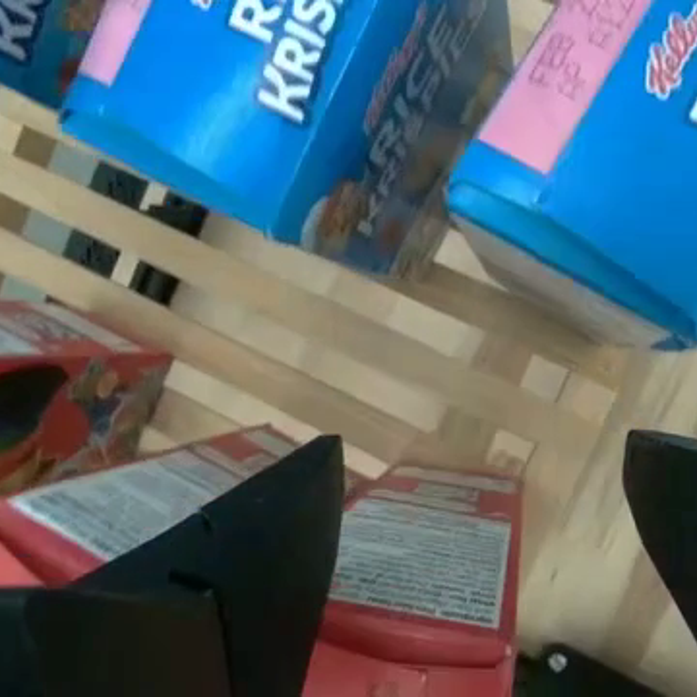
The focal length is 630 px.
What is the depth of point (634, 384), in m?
0.407
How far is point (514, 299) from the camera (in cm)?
21.2
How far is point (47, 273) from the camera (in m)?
0.232
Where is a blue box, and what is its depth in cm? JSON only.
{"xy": [295, 107], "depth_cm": 9.2}
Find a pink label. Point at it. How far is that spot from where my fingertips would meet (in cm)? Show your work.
Where the fingertips would meet: pixel (482, 464), depth: about 11.0 cm
Pink label: pixel (558, 70), depth: about 8.3 cm
Ahead = object depth - fingertip depth = 8.3 - 11.0 = -2.7 cm
Right of the fingertips: about 0.8 cm
Down from the fingertips: about -5.7 cm
Straight-line distance = sqrt(ahead^2 + right^2 + down^2) = sqrt((-2.7)^2 + 0.8^2 + (-5.7)^2) = 6.4 cm
